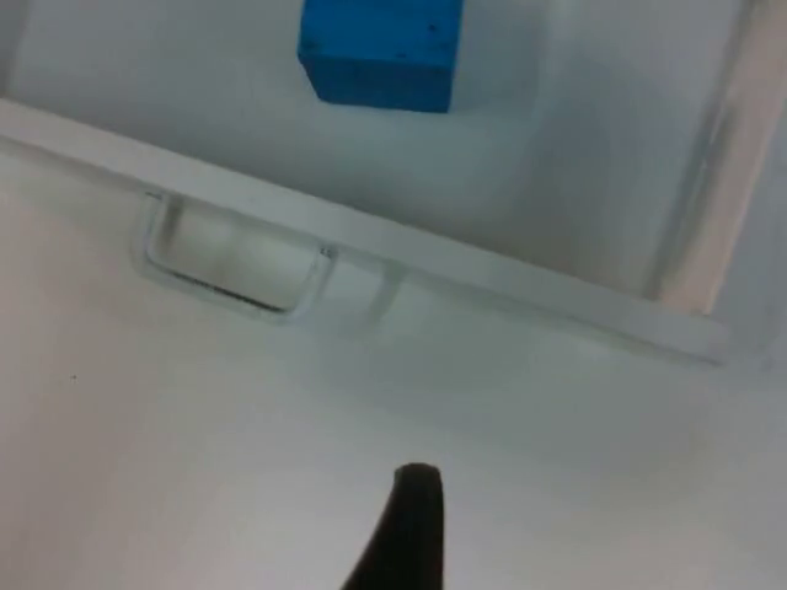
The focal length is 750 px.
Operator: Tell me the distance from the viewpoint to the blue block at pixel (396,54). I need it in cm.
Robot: 25.1
